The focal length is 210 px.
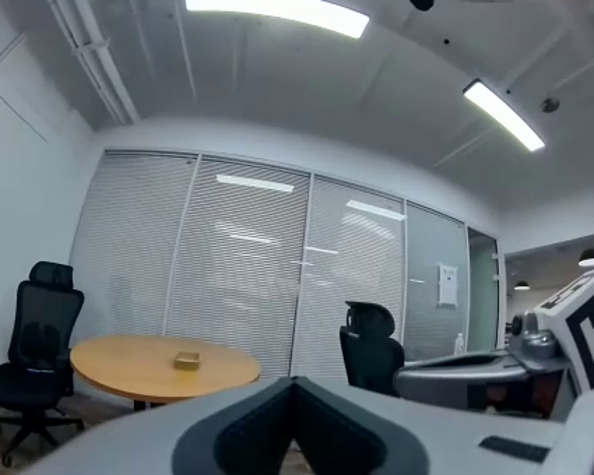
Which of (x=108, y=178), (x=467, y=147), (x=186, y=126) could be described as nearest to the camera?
(x=108, y=178)

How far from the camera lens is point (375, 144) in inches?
85.51

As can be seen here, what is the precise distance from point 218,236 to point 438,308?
2.168 m

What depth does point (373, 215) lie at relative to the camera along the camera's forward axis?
1.928 m

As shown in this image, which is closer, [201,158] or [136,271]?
[136,271]

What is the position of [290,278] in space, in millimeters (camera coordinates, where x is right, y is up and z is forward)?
(-54, -318, 1602)

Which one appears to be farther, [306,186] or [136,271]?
[306,186]

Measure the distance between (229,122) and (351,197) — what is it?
1.333m

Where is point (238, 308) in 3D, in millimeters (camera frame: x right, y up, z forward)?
(-437, -515, 1455)

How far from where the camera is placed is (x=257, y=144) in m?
1.869

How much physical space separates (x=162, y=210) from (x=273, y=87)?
5.549 feet

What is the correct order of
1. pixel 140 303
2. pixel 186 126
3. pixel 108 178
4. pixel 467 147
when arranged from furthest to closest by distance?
pixel 467 147, pixel 186 126, pixel 108 178, pixel 140 303

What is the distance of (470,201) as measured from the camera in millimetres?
2349

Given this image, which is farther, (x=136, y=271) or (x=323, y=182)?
(x=323, y=182)

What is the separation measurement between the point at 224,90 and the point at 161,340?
7.808 feet

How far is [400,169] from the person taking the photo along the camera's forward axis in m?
2.161

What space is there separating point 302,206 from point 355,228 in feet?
1.654

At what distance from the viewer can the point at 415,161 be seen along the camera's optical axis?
225.6 centimetres

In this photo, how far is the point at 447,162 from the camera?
240.2 centimetres

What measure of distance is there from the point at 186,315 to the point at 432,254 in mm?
2332

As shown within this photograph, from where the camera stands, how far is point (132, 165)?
1580 millimetres

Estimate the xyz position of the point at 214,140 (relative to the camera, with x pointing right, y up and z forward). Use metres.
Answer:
(-0.723, 0.895, 1.797)

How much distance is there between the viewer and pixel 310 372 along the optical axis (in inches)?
55.63
